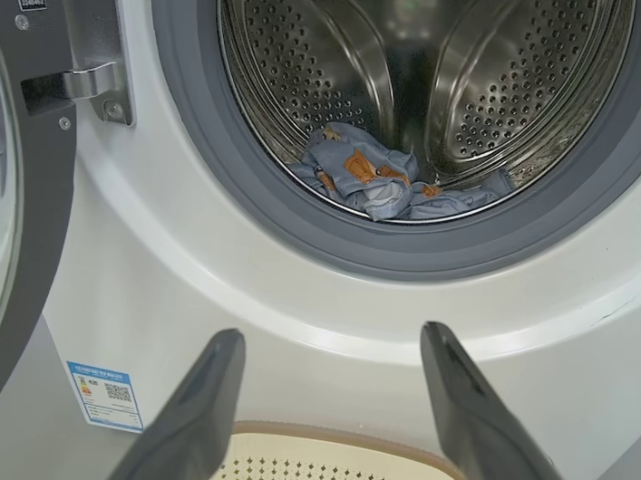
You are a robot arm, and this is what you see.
From the viewpoint of this photo, the spot at pixel (342,273) is 13.8 in away.
Between the spot at pixel (627,316) and the spot at pixel (428,210), the more distant from the lens is the spot at pixel (428,210).
The spot at pixel (331,85) sits 22.2 in from the camera.
